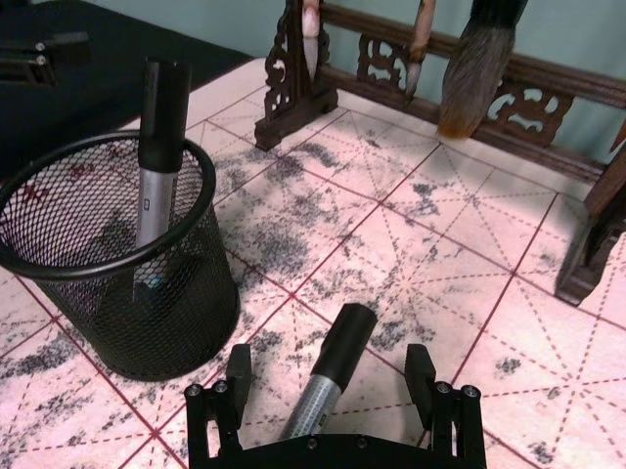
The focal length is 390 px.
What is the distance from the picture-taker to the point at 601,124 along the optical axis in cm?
29.7

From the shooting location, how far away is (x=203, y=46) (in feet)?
1.551

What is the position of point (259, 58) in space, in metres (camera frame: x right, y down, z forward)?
(-0.065, -0.212, 0.455)

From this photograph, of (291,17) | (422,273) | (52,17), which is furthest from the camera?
(52,17)

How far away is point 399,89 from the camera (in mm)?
274

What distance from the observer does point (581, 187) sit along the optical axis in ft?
0.972

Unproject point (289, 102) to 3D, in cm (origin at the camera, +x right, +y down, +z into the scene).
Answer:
(-2.2, -11.6, 33.1)

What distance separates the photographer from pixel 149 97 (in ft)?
0.505

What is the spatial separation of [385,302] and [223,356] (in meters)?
0.097

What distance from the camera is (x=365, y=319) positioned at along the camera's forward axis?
20.5 centimetres

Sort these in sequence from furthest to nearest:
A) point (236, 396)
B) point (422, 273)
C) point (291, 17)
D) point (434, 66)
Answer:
point (434, 66) → point (291, 17) → point (422, 273) → point (236, 396)

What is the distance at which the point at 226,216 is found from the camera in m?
0.278

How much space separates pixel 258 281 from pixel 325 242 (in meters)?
0.052

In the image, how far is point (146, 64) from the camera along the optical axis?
5.86 inches

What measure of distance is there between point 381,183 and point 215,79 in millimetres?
240

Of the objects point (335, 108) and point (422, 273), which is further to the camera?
point (335, 108)

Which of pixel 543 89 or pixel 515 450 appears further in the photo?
pixel 543 89

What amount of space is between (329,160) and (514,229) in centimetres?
15.0

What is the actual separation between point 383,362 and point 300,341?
1.82 inches

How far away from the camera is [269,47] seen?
1.505 ft

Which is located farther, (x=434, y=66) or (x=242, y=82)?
(x=242, y=82)

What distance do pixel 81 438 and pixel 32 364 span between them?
5.3 centimetres

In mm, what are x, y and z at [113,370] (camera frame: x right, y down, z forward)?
(-102, 69, 195)
